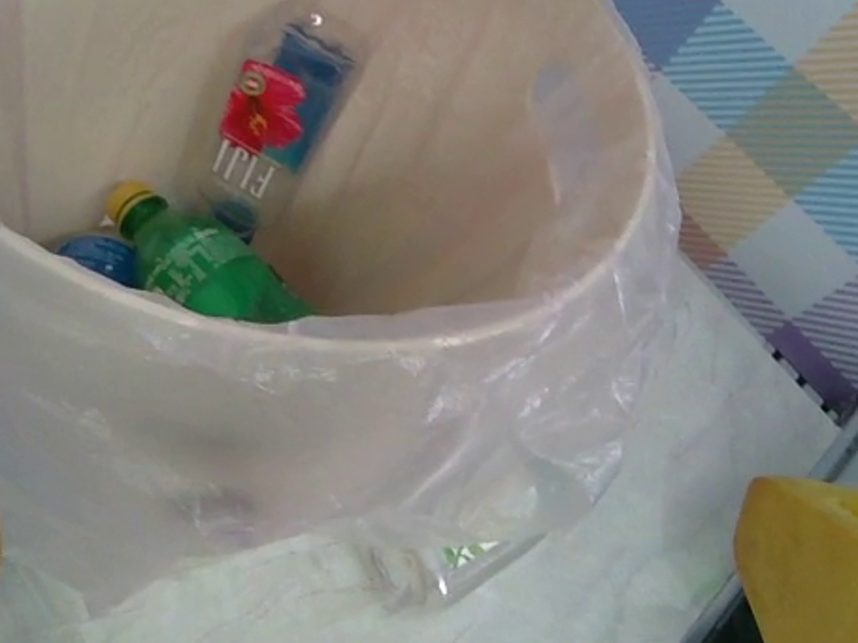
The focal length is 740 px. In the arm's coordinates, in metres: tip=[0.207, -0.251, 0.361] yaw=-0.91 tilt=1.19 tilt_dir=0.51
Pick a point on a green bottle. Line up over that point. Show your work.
Green bottle: at (212, 268)
Where the gripper would land: below the picture
Offset right in the picture ≈ 0.002 m
Offset up in the picture ≈ 0.208 m
Picture right, in the arm's axes = (cos(yaw), sin(yaw)) = (cos(-0.91), sin(-0.91)) = (0.614, -0.790)
Picture up, in the arm's axes = (-sin(yaw), cos(yaw)) = (0.790, 0.614)
Move = offset right × picture right + offset up × picture up = 0.002 × (0.614, -0.790) + 0.208 × (0.790, 0.614) = (0.166, 0.126) m
New position = tip + move = (0.207, -0.251) + (0.166, 0.126) = (0.373, -0.125) m
Length of the move = √(0.166² + 0.126²) = 0.208 m
Already lined up (within 0.02 m)? 0.208 ≥ 0.02, so no
